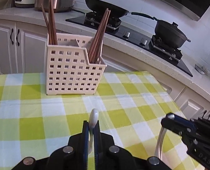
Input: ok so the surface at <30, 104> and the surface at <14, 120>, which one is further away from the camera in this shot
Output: The surface at <30, 104>
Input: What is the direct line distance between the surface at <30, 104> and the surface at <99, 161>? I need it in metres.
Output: 0.275 m
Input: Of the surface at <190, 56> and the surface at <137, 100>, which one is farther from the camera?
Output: The surface at <190, 56>
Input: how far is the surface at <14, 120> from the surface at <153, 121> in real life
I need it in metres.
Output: 0.391 m
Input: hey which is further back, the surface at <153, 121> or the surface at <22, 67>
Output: The surface at <22, 67>
